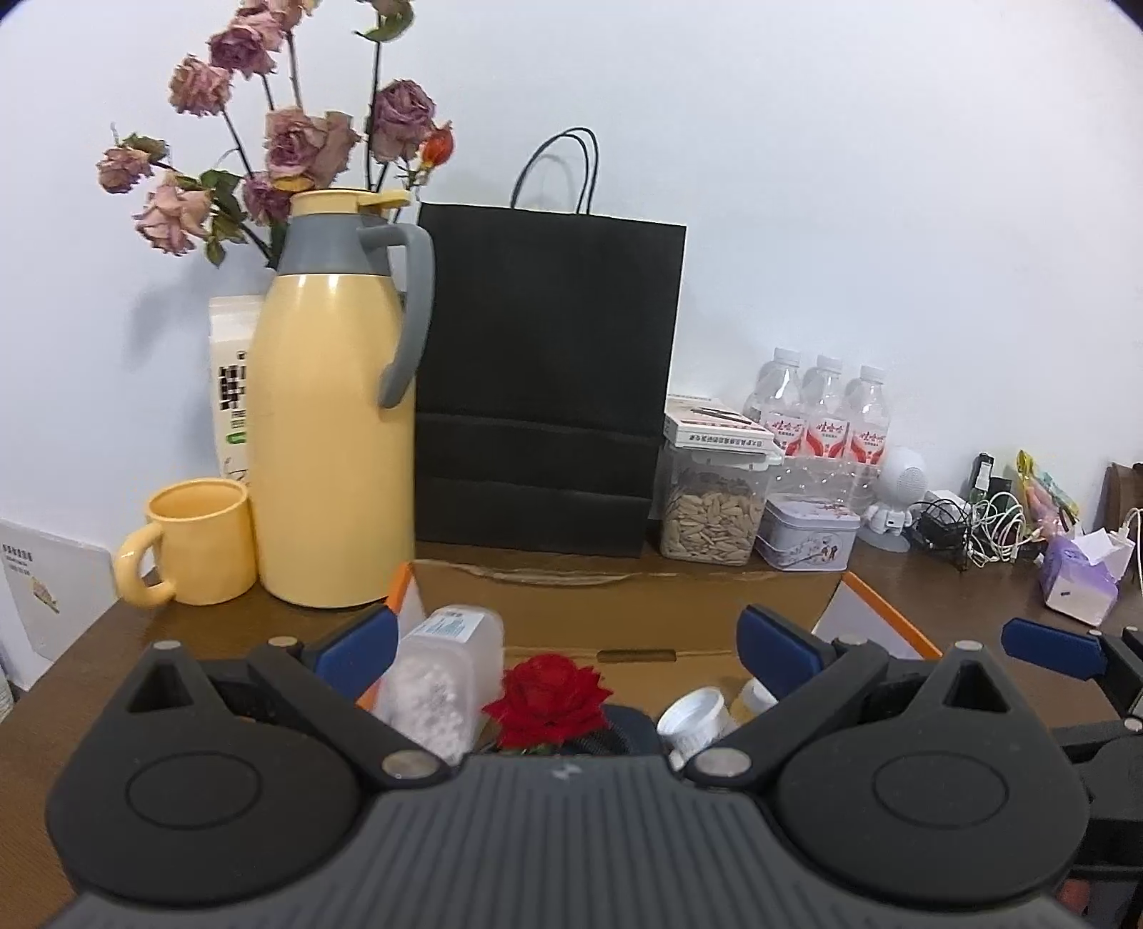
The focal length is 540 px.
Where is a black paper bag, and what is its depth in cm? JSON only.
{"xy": [541, 375], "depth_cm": 49.1}
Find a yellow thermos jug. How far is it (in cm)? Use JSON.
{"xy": [335, 349], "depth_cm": 33.3}
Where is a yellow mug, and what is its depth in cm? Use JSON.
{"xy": [200, 530], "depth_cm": 33.2}
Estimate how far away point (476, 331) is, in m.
0.478
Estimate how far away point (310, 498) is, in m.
0.353
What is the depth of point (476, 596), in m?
0.343
